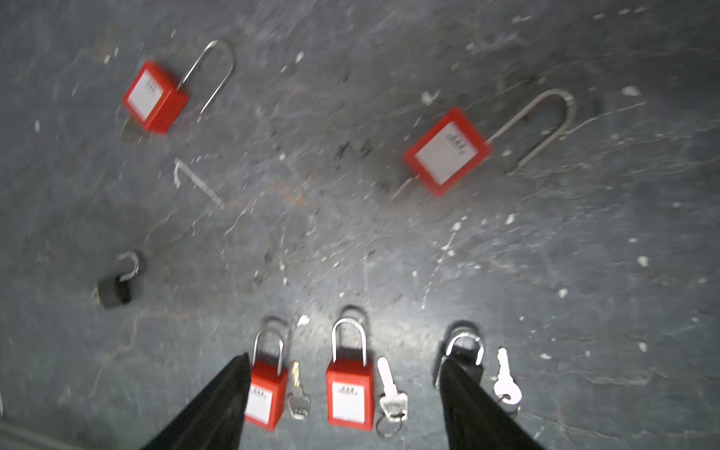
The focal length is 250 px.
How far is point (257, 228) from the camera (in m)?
0.24
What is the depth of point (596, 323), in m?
0.18
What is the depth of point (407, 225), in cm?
20.6
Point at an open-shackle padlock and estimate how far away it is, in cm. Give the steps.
Position in the image: (111, 293)
Edge pixels: (103, 306), (139, 258)
Apparent span = sqrt((139 - 103)^2 + (306 - 258)^2) = 60 px
Actual span: about 6.6 cm
Distance from the camera = focal length * actual span / apparent span = 250 * 6.6 / 60 = 27.5 cm
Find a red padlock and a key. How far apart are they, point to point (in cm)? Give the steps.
Red padlock: pixel (351, 375), depth: about 20.7 cm
Key: pixel (298, 400), depth: about 24.5 cm
Difference across the image: about 6.6 cm
Depth difference = 24.5 - 20.7 = 3.8 cm
Distance = sqrt(difference across the image^2 + depth difference^2) = sqrt(6.6^2 + 3.8^2) = 7.6 cm
